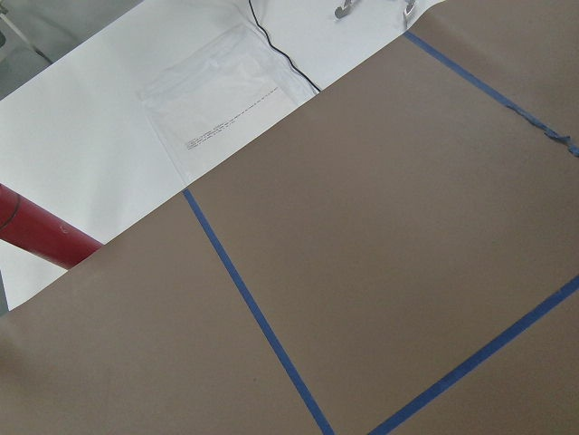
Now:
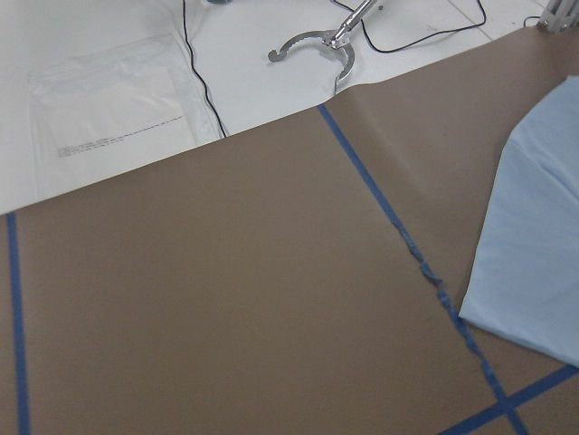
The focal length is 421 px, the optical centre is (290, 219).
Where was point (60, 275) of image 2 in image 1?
[242, 220]
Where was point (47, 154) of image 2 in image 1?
[178, 150]
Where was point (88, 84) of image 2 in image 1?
[189, 86]
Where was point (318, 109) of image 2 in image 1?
[405, 36]
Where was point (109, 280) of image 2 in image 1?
[283, 213]
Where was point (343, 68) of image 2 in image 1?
[407, 3]
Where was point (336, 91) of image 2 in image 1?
[408, 23]
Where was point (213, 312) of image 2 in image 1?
[376, 214]
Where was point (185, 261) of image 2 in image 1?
[338, 184]
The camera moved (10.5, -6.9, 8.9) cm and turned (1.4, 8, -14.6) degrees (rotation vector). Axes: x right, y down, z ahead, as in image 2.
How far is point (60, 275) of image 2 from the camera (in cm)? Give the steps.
In image 1: (242, 220)
Lens distortion: small
With the camera's turn undone = (242, 220) rotated by (-1.4, -8, 14.6) degrees = (182, 210)
Disparity in x = 182 − 60 = 122 px
Pixels from centre = 182 − 290 = -108 px
Depth = (focal length × move right − pixels from centre × move ahead) / disparity = (421 × 10.5 − (-108) × 8.9) / 122 = (4420.5 − (-961.2)) / 122 = 5381.7 / 122 = 44.1 cm
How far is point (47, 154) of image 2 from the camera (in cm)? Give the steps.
In image 1: (178, 150)
Lens distortion: small
With the camera's turn undone = (178, 150) rotated by (-1.4, -8, 14.6) degrees = (135, 123)
Disparity in x = 135 − 47 = 88 px
Pixels from centre = 135 − 290 = -155 px
Depth = (focal length × move right − pixels from centre × move ahead) / disparity = (421 × 10.5 − (-155) × 8.9) / 88 = (4420.5 − (-1379.5)) / 88 = 5800 / 88 = 65.9 cm
